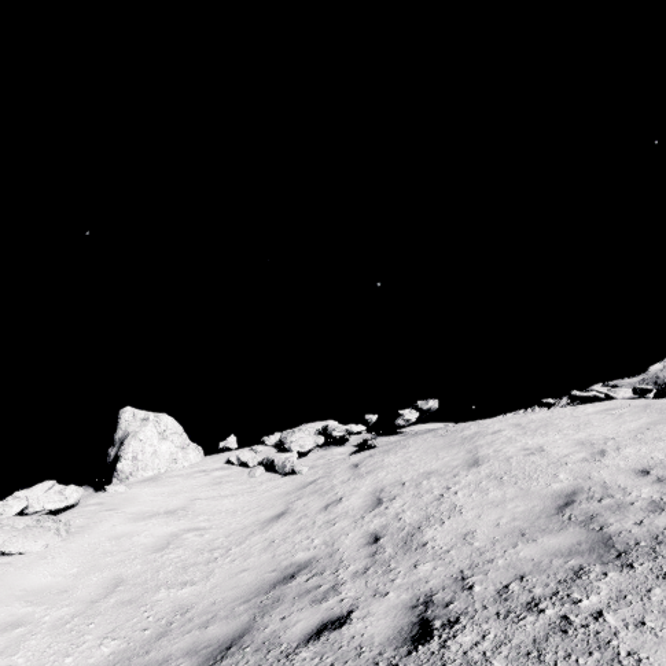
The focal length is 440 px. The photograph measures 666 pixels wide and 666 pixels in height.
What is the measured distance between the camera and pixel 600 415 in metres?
10.5

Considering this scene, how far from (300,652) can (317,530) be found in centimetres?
351

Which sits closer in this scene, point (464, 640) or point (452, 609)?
point (464, 640)

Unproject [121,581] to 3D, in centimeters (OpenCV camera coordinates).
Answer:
(-341, 405, 662)

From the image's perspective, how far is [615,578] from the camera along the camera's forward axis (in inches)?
148

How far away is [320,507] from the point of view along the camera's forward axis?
848 centimetres

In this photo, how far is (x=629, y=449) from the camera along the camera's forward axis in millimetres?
7691

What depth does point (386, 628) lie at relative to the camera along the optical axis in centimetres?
392

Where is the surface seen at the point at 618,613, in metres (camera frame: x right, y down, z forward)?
(2.18, 2.17, 3.24)

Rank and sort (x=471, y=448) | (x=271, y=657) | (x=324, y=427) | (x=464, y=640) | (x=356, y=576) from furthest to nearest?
(x=324, y=427) → (x=471, y=448) → (x=356, y=576) → (x=271, y=657) → (x=464, y=640)

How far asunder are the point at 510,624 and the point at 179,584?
518 centimetres

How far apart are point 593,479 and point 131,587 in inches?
290

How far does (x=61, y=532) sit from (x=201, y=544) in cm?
319

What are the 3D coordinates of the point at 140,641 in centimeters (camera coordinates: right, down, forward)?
(-244, 395, 515)

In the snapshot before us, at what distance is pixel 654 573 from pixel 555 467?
12.8 ft

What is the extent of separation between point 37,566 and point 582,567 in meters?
8.40

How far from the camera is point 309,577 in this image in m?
5.85

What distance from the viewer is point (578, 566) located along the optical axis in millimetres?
4173

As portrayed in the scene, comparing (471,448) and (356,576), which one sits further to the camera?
(471,448)

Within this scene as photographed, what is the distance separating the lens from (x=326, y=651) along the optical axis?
3770 millimetres

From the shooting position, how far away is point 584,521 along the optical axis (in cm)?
534

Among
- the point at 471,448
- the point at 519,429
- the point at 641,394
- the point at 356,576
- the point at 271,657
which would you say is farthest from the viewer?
the point at 641,394

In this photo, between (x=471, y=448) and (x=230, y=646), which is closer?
(x=230, y=646)
